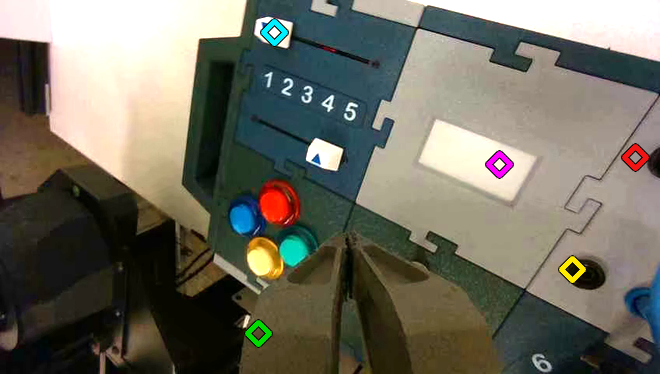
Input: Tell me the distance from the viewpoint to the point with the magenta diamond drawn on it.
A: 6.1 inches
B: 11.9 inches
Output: A
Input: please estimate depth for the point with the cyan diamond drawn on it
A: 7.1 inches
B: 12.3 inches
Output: A
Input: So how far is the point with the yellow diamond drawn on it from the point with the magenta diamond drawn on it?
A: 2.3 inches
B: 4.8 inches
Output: A
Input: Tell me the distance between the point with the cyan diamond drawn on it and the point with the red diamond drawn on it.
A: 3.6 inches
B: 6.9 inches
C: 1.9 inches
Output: B
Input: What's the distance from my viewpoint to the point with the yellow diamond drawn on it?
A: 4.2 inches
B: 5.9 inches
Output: B
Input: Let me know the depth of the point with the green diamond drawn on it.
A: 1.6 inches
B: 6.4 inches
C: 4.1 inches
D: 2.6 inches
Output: D
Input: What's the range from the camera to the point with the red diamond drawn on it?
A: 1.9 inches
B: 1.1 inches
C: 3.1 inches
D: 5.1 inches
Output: D
